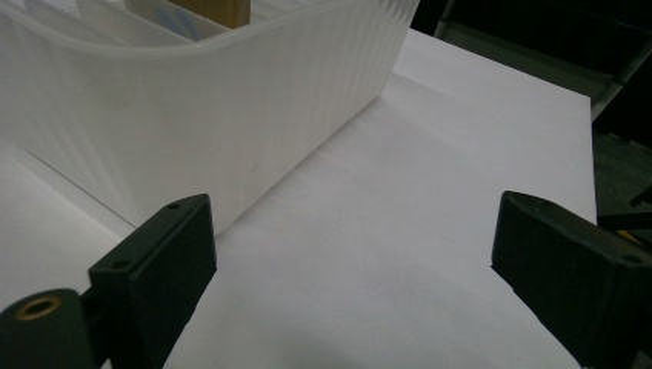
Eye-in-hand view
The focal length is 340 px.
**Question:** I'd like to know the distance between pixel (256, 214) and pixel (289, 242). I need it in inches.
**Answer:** 0.9 in

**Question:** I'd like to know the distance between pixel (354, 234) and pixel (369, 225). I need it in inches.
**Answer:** 0.5 in

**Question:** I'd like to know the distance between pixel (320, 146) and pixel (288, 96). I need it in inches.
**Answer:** 3.0 in

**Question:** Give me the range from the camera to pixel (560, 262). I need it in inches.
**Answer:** 2.6 in

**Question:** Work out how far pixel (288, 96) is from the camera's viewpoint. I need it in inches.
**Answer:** 5.8 in

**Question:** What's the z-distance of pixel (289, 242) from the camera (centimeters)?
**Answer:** 16.2 cm

